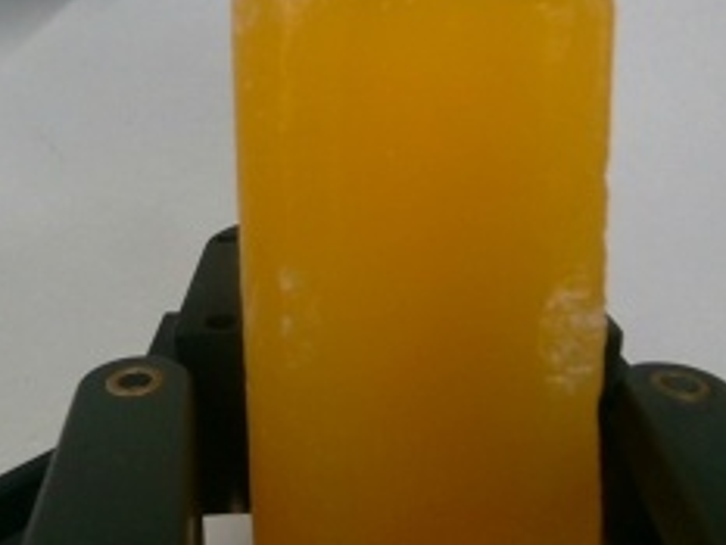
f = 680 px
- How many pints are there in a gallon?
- Eight pints
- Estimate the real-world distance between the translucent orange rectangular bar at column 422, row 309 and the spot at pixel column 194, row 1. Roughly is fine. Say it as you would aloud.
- fifteen centimetres
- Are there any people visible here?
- No, nobody is visible.
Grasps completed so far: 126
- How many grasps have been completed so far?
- So far, 126 grasps have been completed.
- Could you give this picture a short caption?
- Amber-colored block between dark gripper jaws
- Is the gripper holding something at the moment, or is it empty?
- It looks like it's holding something between its jaws.
